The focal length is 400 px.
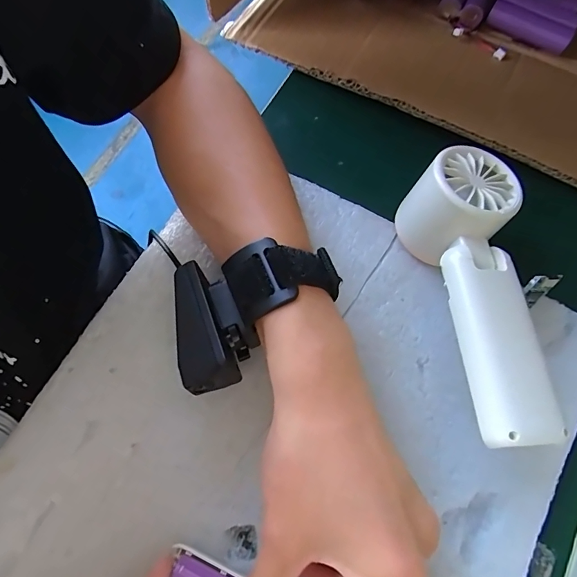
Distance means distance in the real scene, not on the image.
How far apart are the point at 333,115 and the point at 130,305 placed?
22.9 cm

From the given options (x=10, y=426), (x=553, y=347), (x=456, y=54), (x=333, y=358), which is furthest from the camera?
(x=456, y=54)

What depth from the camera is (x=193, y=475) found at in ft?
0.746

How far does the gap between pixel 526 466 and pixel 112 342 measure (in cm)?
25.1

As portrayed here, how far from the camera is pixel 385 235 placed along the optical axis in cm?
27.1

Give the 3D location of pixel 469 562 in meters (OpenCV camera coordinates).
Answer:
(0.095, 0.144, 0.215)

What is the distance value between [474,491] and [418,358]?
0.076 metres

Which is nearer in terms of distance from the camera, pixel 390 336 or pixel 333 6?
pixel 390 336

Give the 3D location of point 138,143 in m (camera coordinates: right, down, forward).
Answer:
(-0.439, -0.425, 1.166)

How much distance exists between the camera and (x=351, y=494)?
0.532ft

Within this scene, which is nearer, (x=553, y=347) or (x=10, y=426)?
(x=553, y=347)

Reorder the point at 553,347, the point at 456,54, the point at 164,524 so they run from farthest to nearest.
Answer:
the point at 456,54
the point at 553,347
the point at 164,524

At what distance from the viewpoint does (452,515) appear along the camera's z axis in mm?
223

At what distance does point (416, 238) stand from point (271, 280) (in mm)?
118

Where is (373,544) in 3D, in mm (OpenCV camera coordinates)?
(33, 98, 157)

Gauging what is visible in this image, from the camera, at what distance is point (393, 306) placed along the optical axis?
0.256m

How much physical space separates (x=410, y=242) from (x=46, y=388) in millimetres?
243

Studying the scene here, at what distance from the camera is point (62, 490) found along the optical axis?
8.73 inches

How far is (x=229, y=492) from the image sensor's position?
22.5cm

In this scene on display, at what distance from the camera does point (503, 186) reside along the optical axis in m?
0.232

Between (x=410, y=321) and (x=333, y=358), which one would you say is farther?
(x=410, y=321)

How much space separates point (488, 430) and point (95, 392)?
0.703ft

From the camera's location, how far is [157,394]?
0.239m
